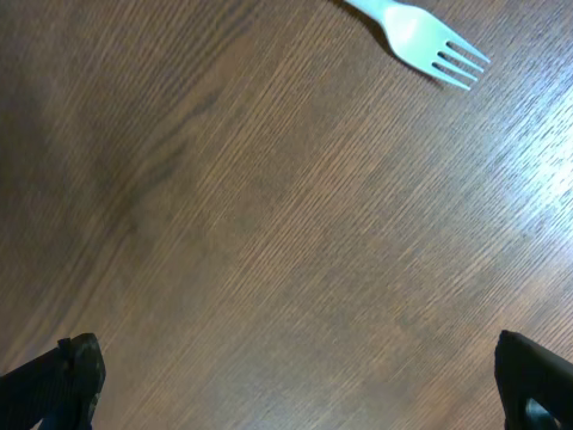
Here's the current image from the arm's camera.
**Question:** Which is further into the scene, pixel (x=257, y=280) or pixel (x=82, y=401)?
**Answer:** pixel (x=257, y=280)

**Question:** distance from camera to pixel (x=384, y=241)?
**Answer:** 23.8 cm

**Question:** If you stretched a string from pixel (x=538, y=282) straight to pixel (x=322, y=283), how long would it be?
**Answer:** 13.4 cm

